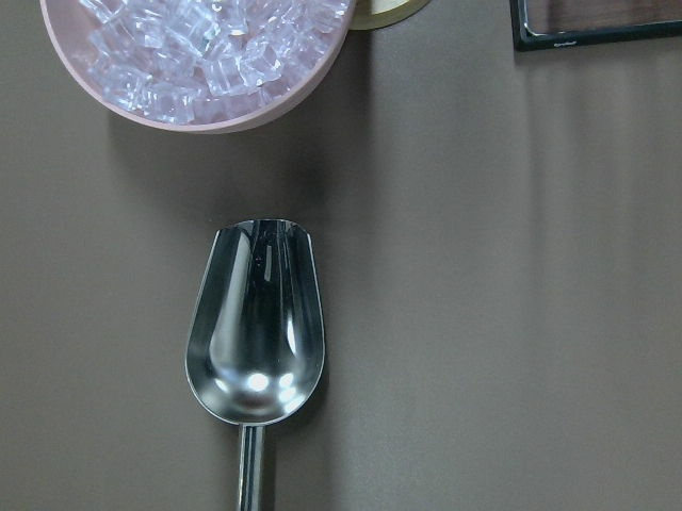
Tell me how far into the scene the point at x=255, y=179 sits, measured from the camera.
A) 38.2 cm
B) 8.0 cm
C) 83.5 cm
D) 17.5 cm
A
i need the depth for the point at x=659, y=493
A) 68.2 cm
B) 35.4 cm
B
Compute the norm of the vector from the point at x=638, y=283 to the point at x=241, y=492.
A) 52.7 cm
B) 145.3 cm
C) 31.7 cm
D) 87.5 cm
C
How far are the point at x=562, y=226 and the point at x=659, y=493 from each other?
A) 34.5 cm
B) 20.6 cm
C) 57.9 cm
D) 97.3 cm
B
